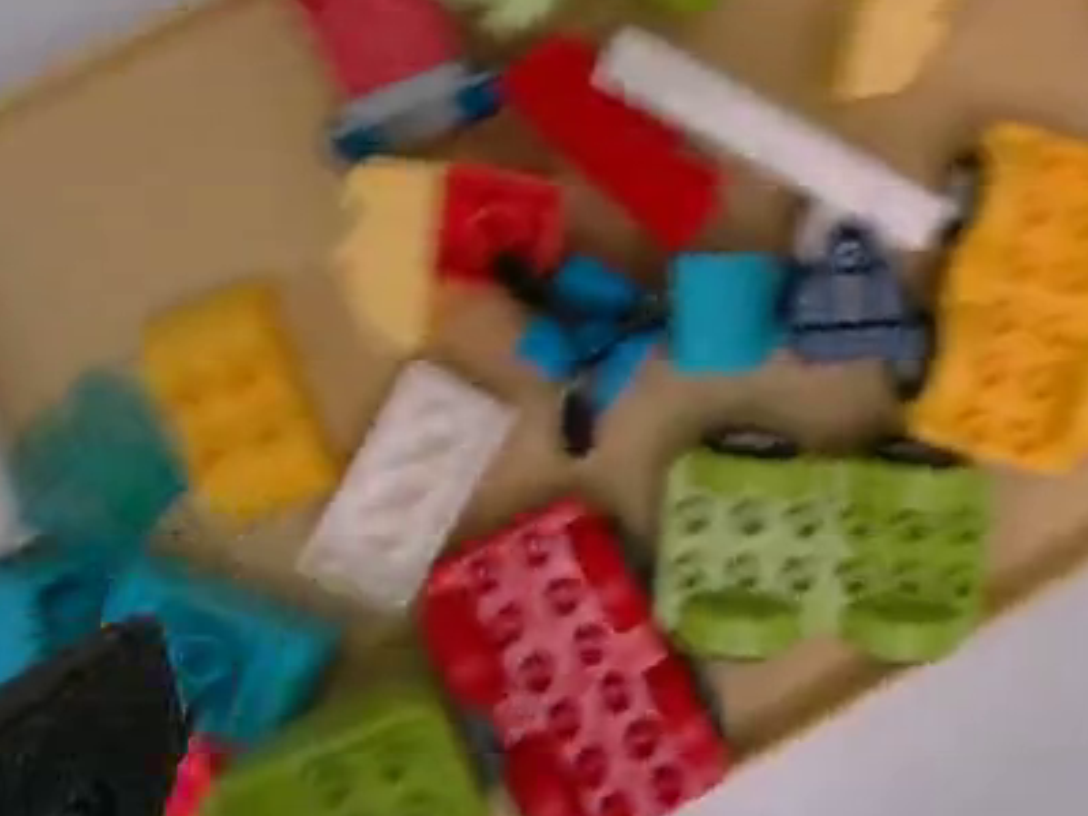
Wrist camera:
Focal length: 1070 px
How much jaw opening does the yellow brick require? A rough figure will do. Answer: 4cm
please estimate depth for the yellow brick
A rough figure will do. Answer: 29cm
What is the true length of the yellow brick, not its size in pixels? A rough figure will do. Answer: 6cm
